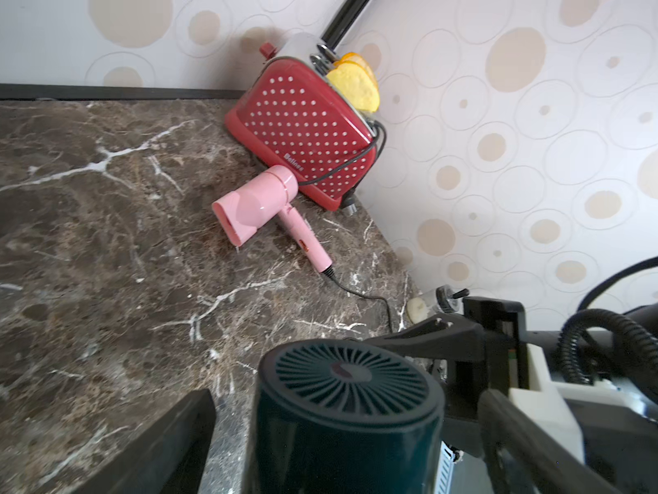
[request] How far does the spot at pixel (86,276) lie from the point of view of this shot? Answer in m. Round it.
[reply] 0.31
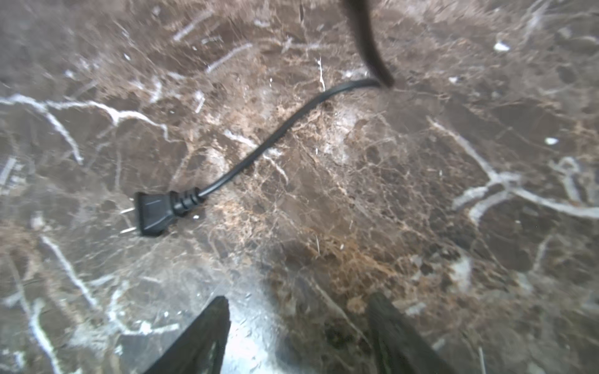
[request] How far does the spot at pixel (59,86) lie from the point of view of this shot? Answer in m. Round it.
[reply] 0.21
